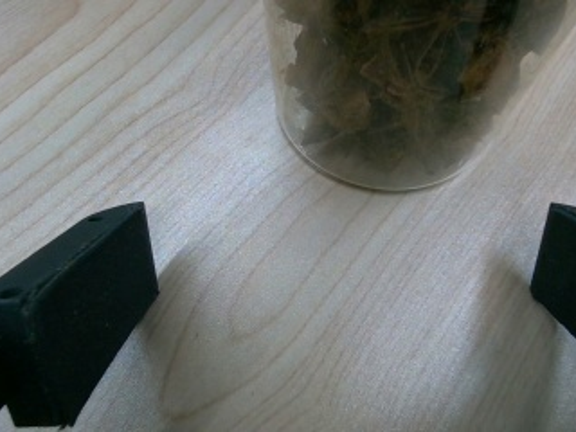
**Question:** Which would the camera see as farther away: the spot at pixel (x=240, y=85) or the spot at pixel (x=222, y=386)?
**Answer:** The farther one is the spot at pixel (x=240, y=85).

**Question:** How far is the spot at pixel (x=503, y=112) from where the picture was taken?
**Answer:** Approximately 8.6 cm.

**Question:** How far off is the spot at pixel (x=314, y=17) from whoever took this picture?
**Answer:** That's 6.2 cm.

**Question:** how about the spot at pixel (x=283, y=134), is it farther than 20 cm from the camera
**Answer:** nope

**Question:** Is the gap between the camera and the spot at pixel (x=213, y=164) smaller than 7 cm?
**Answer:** nope

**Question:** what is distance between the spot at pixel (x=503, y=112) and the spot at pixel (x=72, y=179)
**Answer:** I get 11.2 cm.

